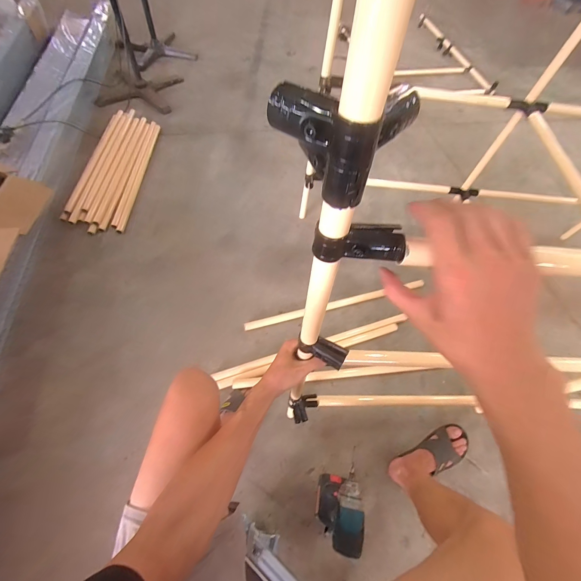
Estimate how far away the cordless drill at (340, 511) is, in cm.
71.9
